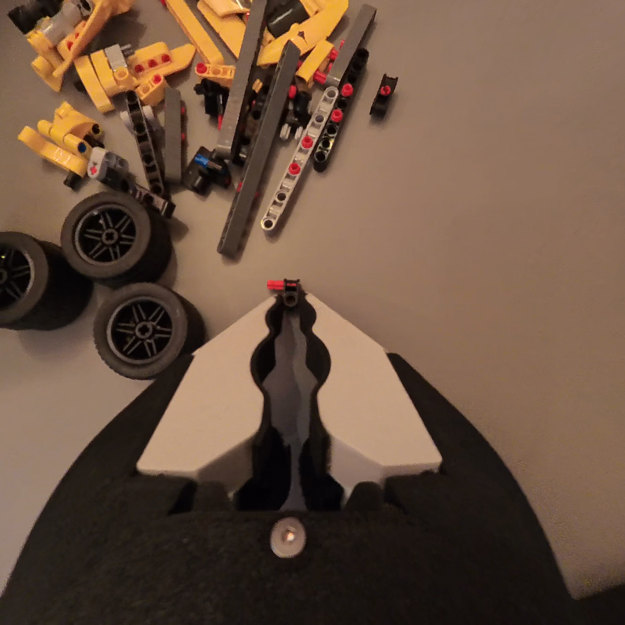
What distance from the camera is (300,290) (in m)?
0.152

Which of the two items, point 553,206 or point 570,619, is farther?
point 553,206

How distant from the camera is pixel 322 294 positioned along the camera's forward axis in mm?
157

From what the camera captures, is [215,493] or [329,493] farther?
[329,493]

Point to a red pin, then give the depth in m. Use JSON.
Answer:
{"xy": [274, 285], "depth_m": 0.152}

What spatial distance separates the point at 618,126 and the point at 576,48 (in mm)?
52

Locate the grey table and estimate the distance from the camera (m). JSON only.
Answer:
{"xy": [502, 236], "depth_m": 0.165}

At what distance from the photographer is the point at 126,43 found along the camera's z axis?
7.16 inches

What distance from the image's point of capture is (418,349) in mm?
153

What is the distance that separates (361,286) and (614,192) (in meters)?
0.140

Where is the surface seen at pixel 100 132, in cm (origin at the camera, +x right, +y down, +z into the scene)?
(-11.9, -10.0, 16.9)

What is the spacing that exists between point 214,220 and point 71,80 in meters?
0.124

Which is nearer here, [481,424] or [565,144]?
[481,424]

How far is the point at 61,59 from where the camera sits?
0.168m

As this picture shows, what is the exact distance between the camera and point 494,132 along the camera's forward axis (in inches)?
6.94

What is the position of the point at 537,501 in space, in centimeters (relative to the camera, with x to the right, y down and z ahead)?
(10.1, 8.6, 14.1)

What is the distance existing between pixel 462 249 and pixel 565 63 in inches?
4.89

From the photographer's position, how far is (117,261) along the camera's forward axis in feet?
0.442

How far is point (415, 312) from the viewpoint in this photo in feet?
0.514
